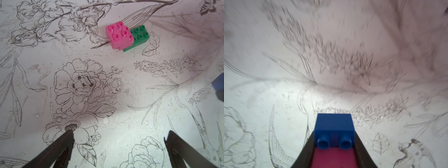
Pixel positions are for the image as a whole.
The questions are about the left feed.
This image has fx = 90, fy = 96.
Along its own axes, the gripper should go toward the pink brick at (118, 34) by 0.2 cm left and 8.3 cm up.
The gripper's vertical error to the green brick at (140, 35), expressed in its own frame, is 8.0 cm up.
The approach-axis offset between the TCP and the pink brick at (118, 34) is 11.3 cm.
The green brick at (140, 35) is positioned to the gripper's right.
